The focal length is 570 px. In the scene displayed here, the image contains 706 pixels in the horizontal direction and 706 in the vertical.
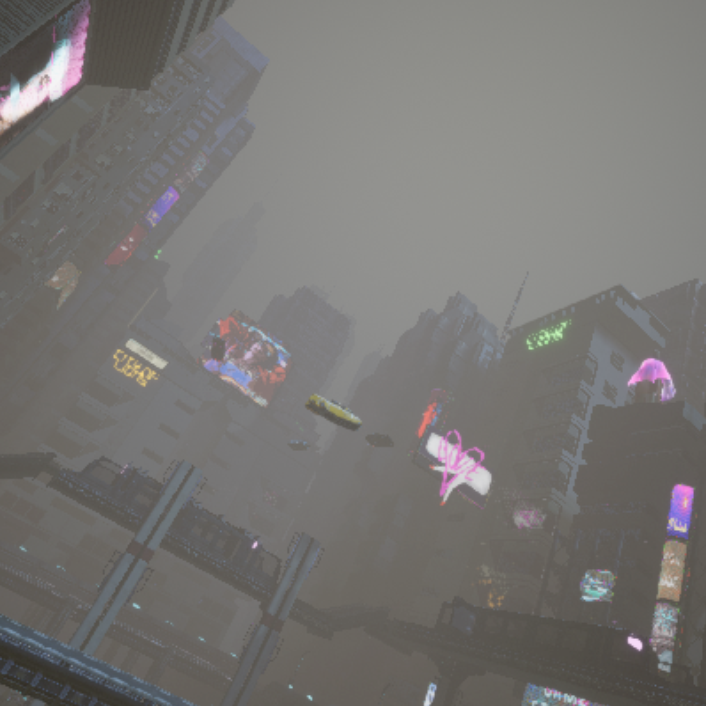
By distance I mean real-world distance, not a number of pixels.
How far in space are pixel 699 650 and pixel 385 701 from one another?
132ft

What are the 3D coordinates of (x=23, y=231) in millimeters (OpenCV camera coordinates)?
(-40356, -14795, 69892)

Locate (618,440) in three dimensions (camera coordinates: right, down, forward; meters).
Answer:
(30.17, 10.08, 64.40)

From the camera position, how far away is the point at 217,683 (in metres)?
73.1

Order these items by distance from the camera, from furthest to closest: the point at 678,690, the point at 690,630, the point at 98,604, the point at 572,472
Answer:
the point at 572,472, the point at 690,630, the point at 98,604, the point at 678,690

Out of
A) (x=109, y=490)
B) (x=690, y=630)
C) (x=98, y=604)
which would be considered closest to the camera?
(x=98, y=604)

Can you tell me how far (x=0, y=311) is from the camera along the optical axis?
69.1 metres

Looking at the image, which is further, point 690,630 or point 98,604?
point 690,630

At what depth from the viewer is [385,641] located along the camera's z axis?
62.7 metres

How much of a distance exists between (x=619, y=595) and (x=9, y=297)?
249ft

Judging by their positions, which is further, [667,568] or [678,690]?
[667,568]

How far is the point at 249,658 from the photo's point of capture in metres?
50.8

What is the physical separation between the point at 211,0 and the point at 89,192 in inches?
1701

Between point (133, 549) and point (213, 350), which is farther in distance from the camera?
point (213, 350)

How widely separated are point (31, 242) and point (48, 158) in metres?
14.0

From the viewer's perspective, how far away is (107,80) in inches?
1592

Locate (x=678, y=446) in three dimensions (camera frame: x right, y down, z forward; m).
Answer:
(33.78, 9.75, 58.75)

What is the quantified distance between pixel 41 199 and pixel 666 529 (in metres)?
79.8

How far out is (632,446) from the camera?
6230 cm

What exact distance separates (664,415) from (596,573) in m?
19.0

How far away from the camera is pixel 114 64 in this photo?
39.2m

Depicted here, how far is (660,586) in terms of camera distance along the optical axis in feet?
166

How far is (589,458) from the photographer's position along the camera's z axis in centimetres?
6692
